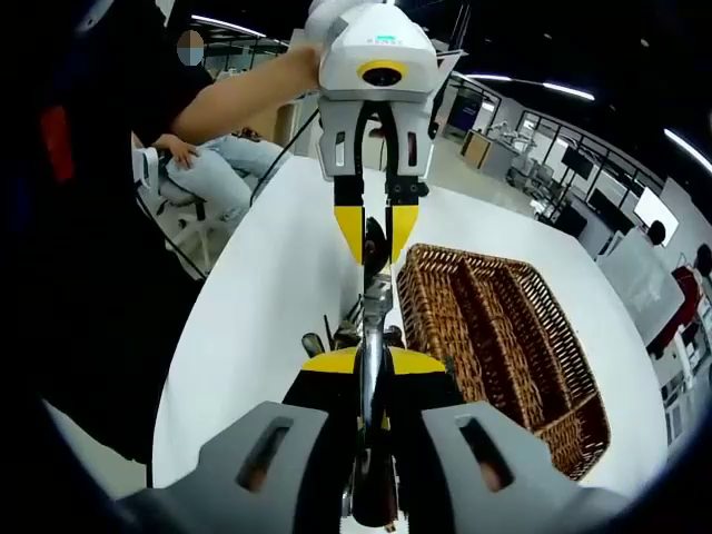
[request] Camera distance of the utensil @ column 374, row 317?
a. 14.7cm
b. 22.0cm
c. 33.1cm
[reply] a.
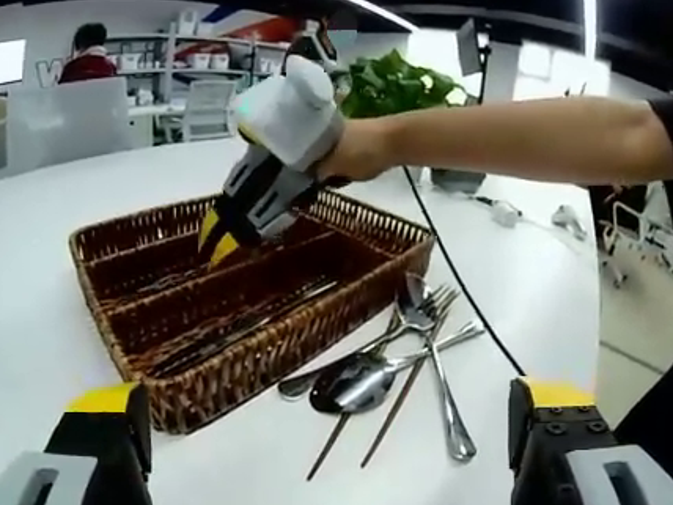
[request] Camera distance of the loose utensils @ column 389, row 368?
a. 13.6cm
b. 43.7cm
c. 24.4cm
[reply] c.
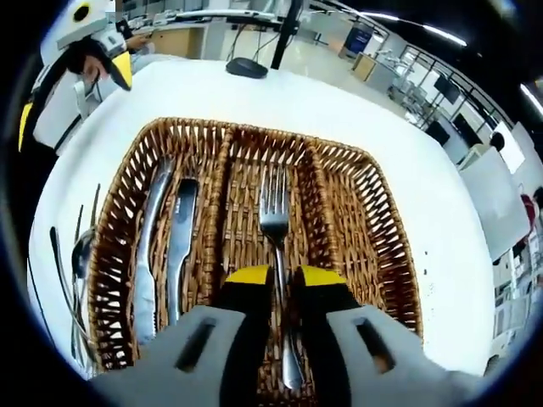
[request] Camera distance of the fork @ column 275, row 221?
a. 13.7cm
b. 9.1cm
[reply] a.
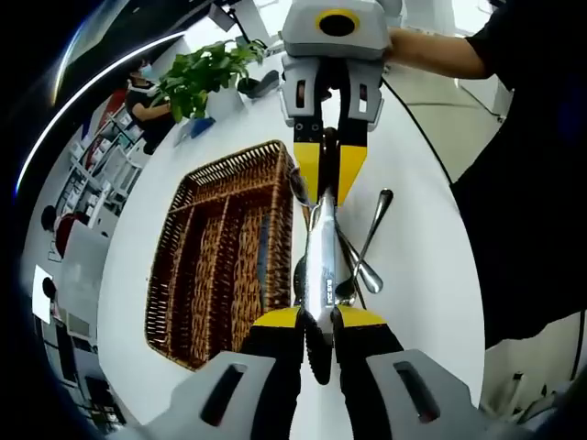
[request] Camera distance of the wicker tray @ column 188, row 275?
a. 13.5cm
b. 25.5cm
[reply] b.
